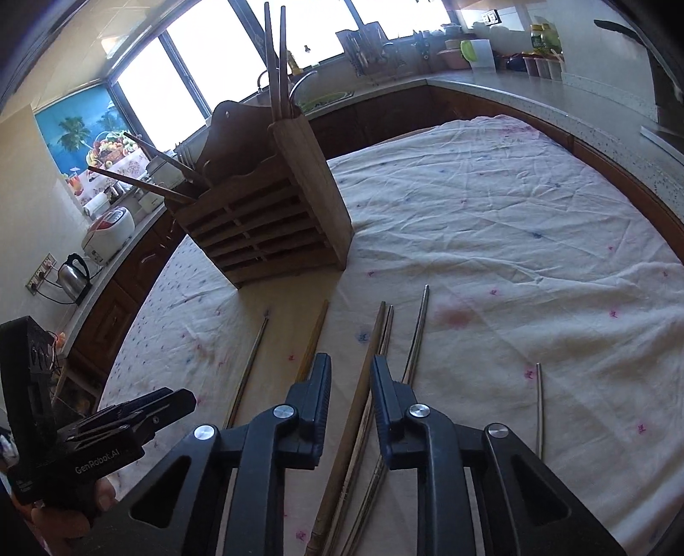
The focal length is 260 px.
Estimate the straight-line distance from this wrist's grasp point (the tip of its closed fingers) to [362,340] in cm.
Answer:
5.0

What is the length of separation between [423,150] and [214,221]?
315mm

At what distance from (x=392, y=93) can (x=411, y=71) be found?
1.452 ft

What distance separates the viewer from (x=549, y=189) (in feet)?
0.651

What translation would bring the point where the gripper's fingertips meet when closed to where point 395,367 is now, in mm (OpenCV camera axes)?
(28, 9, 26)

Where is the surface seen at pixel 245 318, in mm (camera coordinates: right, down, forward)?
(-99, 25, 243)

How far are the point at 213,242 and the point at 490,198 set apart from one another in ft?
0.917

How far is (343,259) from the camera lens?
0.236 m

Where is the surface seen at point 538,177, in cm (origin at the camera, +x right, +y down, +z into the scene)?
(21.3, -13.0, 21.6)

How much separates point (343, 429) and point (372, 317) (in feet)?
0.265

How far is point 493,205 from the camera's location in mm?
215

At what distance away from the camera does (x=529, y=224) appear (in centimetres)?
18.4

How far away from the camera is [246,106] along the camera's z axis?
0.183 metres

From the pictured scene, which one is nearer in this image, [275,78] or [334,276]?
[275,78]

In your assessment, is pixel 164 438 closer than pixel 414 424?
No

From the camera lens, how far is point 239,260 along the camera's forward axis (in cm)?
25.0

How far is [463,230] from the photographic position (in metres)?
0.209

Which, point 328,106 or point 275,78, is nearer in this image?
point 275,78

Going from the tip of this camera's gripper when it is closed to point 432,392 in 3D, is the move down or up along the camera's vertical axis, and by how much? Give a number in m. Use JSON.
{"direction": "down", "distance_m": 0.019}

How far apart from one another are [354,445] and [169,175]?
1981mm

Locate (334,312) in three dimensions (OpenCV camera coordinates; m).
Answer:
(-0.010, 0.015, 0.205)

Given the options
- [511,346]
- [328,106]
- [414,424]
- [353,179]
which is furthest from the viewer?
[328,106]

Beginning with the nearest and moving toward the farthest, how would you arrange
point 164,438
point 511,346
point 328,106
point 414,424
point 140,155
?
point 414,424 → point 511,346 → point 164,438 → point 328,106 → point 140,155

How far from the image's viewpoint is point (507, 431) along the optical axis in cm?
6.3

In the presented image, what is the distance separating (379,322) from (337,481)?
10.9 cm

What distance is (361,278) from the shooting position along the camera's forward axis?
21.8 centimetres

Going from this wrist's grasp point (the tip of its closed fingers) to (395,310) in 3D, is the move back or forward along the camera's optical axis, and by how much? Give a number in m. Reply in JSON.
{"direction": "forward", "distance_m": 0.054}
